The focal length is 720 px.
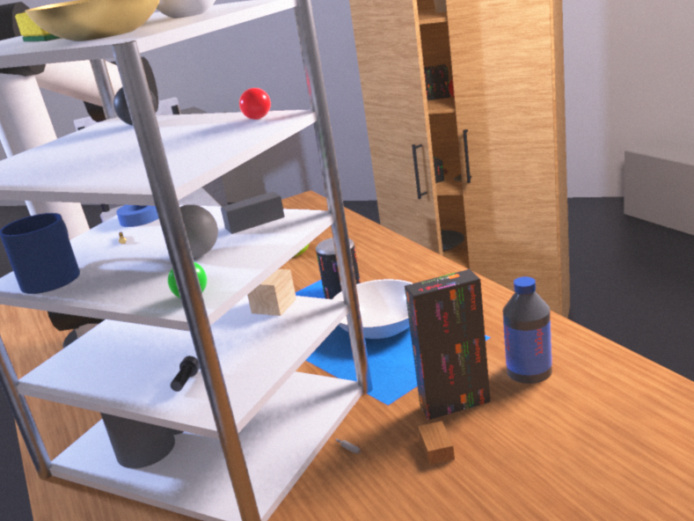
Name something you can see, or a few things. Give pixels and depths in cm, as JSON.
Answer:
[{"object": "bowl", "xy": [94, 17], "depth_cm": 67.5}, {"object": "bolt", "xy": [185, 372], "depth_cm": 89.8}, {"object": "block", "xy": [436, 443], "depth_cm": 93.5}]

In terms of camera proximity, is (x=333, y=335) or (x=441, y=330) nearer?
(x=441, y=330)

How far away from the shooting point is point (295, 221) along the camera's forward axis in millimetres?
975

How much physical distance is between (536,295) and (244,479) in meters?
0.484

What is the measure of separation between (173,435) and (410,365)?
377 millimetres

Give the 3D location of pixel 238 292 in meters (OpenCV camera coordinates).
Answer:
(-0.120, 0.036, 0.801)

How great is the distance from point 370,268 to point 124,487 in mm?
701

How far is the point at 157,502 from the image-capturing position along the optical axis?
93.2 cm

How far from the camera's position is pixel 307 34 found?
0.881 meters

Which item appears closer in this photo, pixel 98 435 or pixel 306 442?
pixel 306 442

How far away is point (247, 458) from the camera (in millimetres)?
980

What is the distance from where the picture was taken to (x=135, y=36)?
67.2cm

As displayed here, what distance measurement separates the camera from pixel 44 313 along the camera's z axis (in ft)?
5.055

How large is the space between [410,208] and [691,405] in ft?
4.598

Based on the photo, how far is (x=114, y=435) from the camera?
0.978 metres

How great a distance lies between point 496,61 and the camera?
2.089 m

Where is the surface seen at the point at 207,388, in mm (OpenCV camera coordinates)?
(-149, 136, 767)

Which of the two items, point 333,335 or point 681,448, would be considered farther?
point 333,335
